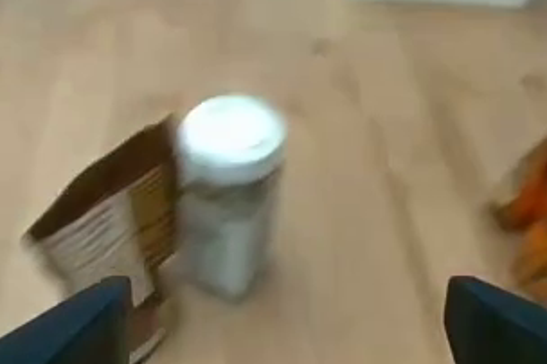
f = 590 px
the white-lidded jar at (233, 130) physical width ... 4.5 centimetres
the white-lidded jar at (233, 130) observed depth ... 25.6 centimetres
